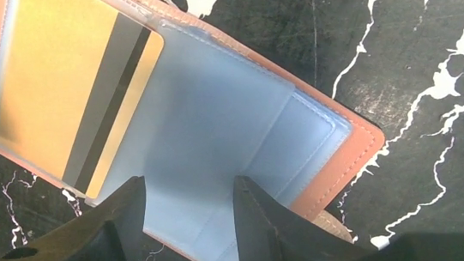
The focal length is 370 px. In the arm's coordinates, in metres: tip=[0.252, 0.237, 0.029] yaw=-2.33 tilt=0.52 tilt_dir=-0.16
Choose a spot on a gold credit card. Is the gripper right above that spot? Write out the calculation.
Gold credit card: at (80, 55)
Going straight down, the gripper lands at: (194, 173)
Error right in the image ≈ -0.046 m
Error up in the image ≈ 0.047 m
Image right, in the arm's axes = (cos(yaw), sin(yaw)) = (cos(-2.33), sin(-2.33)) = (-0.688, -0.725)
Image up, in the arm's axes = (-sin(yaw), cos(yaw)) = (0.725, -0.688)
Move = error right × image right + error up × image up = -0.046 × (-0.688, -0.725) + 0.047 × (0.725, -0.688) = (0.066, 0.001) m
New position = tip + move = (0.252, 0.237) + (0.066, 0.001) = (0.318, 0.238) m
Length of the move = √(0.066² + 0.001²) = 0.066 m
Lined up (within 0.02 m)? 0.066 ≥ 0.02, so no
